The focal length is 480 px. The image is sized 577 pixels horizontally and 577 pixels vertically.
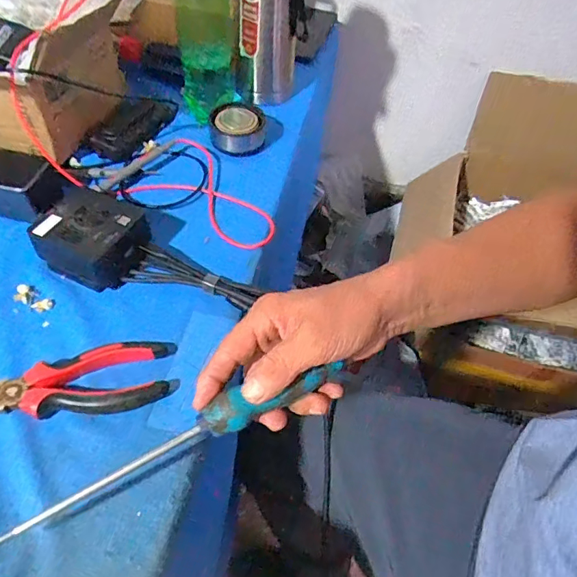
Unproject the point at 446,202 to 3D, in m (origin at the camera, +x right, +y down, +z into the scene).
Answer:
(0.343, -0.184, 1.024)

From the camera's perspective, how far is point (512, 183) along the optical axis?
1017 mm

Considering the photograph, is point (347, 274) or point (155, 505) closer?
point (155, 505)

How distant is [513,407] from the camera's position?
3.322ft

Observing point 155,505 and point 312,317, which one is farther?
point 155,505

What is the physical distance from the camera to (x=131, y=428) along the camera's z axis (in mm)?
375

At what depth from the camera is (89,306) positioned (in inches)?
17.13

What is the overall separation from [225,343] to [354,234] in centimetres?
76.2

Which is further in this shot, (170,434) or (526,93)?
(526,93)

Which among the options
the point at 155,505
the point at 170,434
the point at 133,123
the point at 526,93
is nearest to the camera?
the point at 155,505

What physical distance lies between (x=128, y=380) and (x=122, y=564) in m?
0.135

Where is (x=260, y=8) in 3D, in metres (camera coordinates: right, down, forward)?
(-0.032, -0.323, 0.556)

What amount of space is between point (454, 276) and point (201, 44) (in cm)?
43.7

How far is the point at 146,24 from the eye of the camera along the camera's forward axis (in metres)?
0.652

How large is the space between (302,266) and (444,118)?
44.4cm

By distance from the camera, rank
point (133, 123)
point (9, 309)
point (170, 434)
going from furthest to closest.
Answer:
1. point (133, 123)
2. point (9, 309)
3. point (170, 434)

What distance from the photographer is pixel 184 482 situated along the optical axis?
34.9 centimetres

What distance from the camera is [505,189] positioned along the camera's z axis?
102.7 cm

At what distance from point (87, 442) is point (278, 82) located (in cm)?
50.7

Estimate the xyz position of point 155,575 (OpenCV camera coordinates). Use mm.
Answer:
(-88, 191, 315)

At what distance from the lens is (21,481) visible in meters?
0.342

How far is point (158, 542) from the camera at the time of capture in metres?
0.326

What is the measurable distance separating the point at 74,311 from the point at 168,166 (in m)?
0.211
